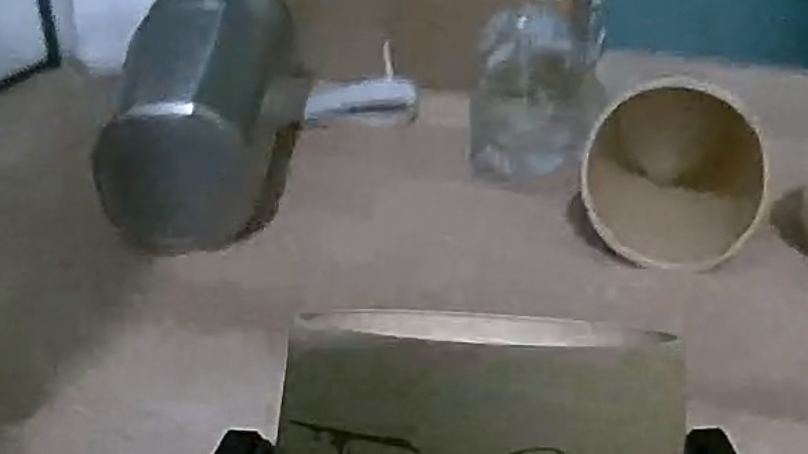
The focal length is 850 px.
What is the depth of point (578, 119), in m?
0.385
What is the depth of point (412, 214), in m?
0.369
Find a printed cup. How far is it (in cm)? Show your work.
Location: (673, 182)
Opposite edges: (674, 80), (674, 267)
Size in the image = 267 - 80 = 187 px
Real size ≈ 7.3 cm
Depth = focal length · real size / size in the image = 850 · 7.3 / 187 = 33.2 cm
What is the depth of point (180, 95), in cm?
31.9
